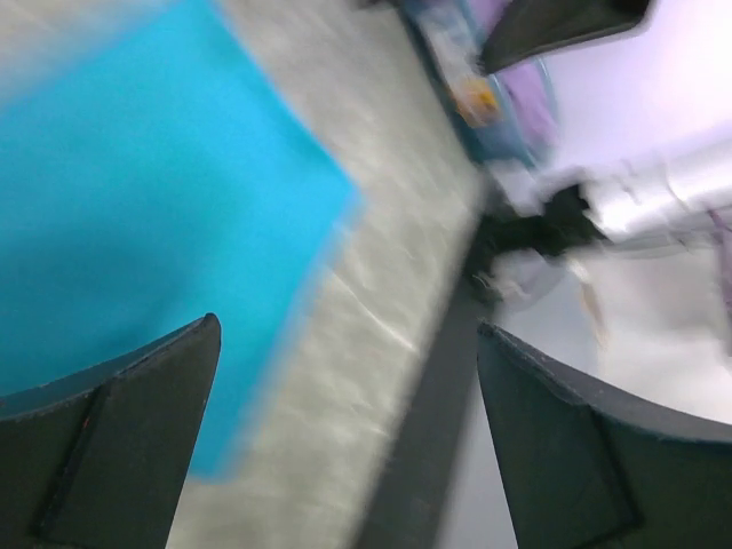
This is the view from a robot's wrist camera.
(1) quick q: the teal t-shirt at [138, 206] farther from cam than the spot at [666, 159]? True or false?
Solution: false
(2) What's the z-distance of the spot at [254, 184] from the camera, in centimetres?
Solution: about 31.1 centimetres
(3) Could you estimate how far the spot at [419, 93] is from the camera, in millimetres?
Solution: about 551 millimetres
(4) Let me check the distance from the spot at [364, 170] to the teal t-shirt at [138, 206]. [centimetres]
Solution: about 23.6 centimetres
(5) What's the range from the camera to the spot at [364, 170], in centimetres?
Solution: about 43.4 centimetres
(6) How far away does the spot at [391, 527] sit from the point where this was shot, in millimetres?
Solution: about 383 millimetres
